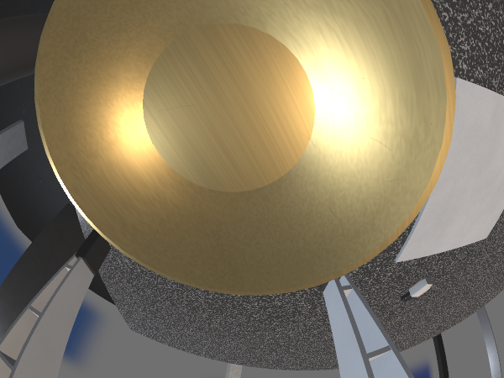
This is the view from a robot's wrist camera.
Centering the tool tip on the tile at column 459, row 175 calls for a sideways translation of 12cm to the right.
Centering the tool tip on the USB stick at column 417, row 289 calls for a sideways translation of 16cm to the right.
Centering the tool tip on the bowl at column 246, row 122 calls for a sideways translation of 2cm to the right.
